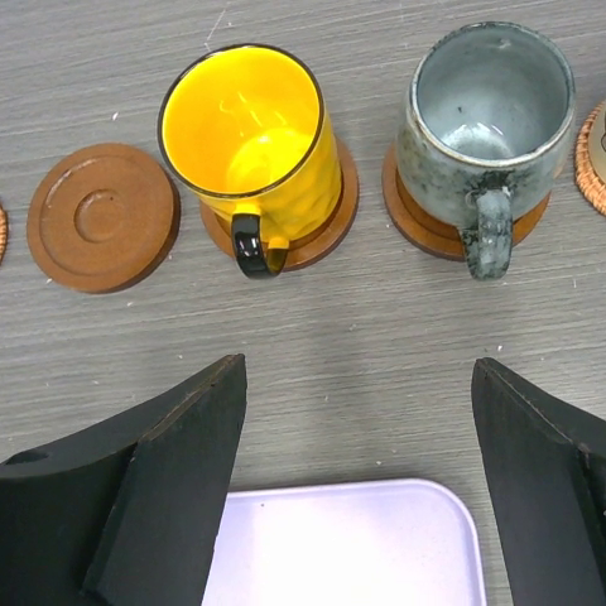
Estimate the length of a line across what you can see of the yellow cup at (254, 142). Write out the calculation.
Real size ≈ 11.3 cm
Edges: (200, 58), (311, 232)
Size in pixels = √((311 − 200)² + (232 − 58)²) = 206 px
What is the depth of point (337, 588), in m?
0.290
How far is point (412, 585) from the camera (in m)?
0.286
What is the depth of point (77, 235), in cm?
34.5
